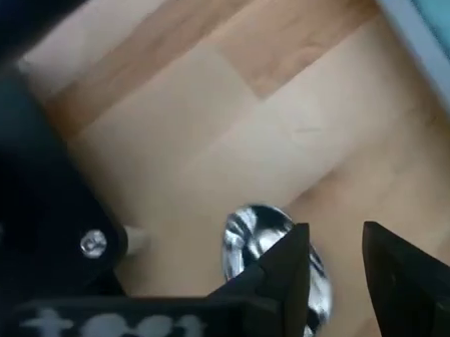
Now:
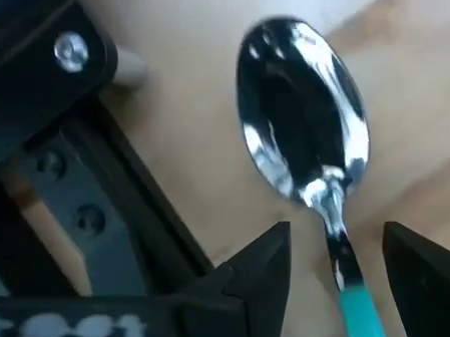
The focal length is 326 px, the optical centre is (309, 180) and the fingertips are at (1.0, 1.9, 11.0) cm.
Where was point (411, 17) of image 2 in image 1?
[351, 187]
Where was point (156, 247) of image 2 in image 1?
out of view
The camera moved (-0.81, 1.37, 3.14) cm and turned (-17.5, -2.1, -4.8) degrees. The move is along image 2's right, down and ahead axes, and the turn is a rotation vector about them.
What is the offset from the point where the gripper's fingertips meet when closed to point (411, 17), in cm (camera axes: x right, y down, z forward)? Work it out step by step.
Match in image 1: (351, 187)
Lens distortion: small
Without the rotation = (351, 187) rotated by (17.5, 2.1, 4.8) degrees = (369, 89)
Shift in y = 89 − 17 = 72 px
Pixels from centre = 89 − 180 = -91 px
Depth = (focal length × move down − pixels from centre × move ahead) / shift = (326 × 1.37 − (-91) × 3.14) / 72 = (446.62 − (-285.74)) / 72 = 732.36 / 72 = 10.2 cm
Right of the camera = (x − centre x) × depth / focal length = (411 − 309) × 10.2 / 326 = 3.2 cm
Down from the camera = (y − centre y) × depth / focal length = (17 − 180) × 10.2 / 326 = -5.1 cm
From the fingertips = (right, down, depth) − fingertips = (3.2, -5.1, 10.2) − (1.0, 1.9, 11.0) = (2.2, -7.0, -0.8) cm
If I closed now, would that point be between the fingertips? no
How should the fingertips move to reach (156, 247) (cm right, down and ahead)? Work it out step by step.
Match in image 1: out of view, so can't triangulate
Depth ≈ 10.3 cm
Right of the camera = (x − centre x) × depth / focal length = (156 − 309) × 10.3 / 326 = -4.8 cm
Down from the camera = (y − centre y) × depth / focal length = (247 − 180) × 10.3 / 326 = 2.1 cm
From the fingertips = (right, down, depth) − fingertips = (-4.8, 2.1, 10.3) − (1.0, 1.9, 11.0) = (-5.8, 0.2, -0.7) cm
If I closed now, would that point be between the fingertips? no
